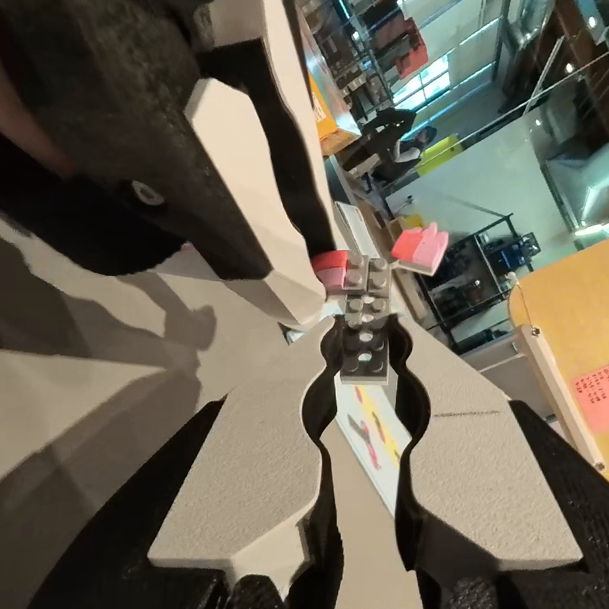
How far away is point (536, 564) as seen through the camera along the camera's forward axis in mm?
54

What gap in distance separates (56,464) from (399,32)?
5332 mm

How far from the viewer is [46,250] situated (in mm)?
167

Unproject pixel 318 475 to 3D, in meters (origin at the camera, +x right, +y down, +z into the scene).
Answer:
(0.003, 0.032, 0.074)

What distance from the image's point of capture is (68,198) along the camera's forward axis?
0.10 metres

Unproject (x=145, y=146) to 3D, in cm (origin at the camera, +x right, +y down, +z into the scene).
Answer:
(-2.3, -2.3, 7.5)

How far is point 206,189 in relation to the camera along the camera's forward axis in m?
0.09

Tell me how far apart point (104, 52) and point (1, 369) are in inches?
4.02

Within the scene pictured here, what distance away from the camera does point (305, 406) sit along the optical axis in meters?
0.09

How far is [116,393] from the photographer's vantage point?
0.519ft

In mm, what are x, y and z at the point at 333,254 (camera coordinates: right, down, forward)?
(13, -17, 161)

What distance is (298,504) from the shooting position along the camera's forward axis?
0.07 m

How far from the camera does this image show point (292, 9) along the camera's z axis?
0.445 ft

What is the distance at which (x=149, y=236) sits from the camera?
0.10 meters
